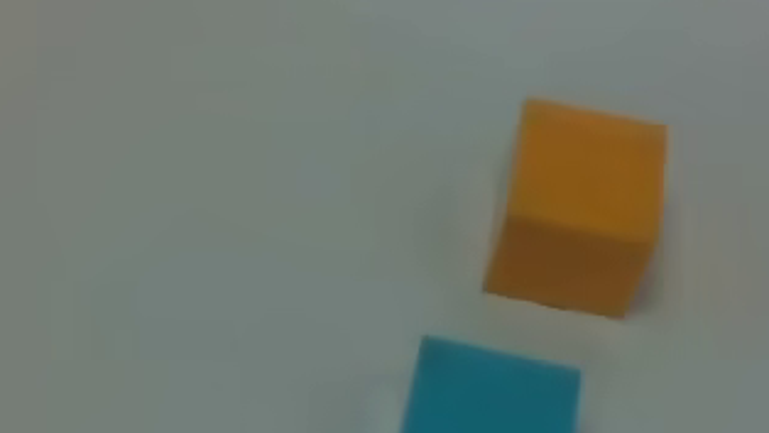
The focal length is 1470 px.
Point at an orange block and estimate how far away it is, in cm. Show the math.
Pixel: (586, 187)
Edges: (561, 305), (602, 117)
Size in the image = sqrt((602 - 561)^2 + (305 - 117)^2) = 192 px
Physical size ≈ 5.3 cm
Distance = focal length * physical size / size in the image = 1470 * 5.3 / 192 = 40.6 cm
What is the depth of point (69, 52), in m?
0.449
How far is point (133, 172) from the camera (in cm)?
42.6
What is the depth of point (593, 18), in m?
0.481
